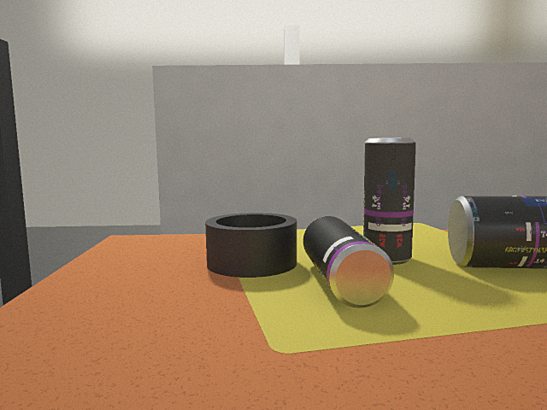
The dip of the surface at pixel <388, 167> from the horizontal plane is 90 degrees.
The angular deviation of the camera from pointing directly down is 81 degrees.
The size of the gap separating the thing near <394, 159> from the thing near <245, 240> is 7.5 cm.
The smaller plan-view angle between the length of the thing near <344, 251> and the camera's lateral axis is 84 degrees.
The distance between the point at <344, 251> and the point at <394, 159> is 15.2 cm.
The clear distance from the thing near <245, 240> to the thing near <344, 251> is 0.7 cm.
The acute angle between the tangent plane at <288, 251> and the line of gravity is 0 degrees.
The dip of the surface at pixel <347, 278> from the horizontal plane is 90 degrees.
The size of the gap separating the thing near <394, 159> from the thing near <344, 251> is 1.9 cm.
